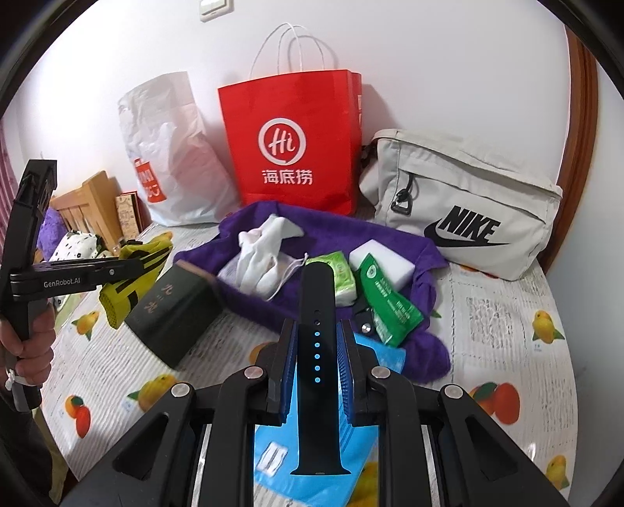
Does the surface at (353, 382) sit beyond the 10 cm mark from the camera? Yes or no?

no

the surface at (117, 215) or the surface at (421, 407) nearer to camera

the surface at (421, 407)

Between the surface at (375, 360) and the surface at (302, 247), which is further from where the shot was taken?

the surface at (302, 247)

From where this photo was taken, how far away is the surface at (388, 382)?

7.1 cm

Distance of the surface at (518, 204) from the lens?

25.7 cm

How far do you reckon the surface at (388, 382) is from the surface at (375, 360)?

1.8 cm

